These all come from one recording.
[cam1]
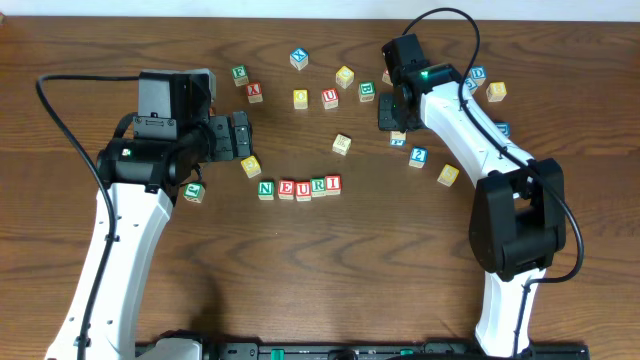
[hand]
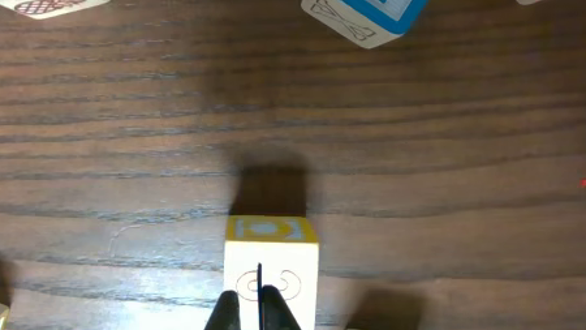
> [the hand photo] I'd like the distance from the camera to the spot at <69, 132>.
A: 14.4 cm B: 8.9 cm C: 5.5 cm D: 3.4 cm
A
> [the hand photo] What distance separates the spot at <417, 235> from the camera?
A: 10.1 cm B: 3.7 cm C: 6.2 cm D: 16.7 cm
D
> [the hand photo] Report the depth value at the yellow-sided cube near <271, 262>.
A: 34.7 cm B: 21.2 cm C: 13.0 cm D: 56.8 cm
C
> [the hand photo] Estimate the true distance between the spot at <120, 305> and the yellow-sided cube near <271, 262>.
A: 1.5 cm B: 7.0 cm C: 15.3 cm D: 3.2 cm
B
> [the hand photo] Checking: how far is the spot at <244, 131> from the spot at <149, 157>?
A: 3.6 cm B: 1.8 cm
A
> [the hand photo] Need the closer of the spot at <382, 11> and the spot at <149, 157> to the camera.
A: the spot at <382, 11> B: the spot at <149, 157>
A
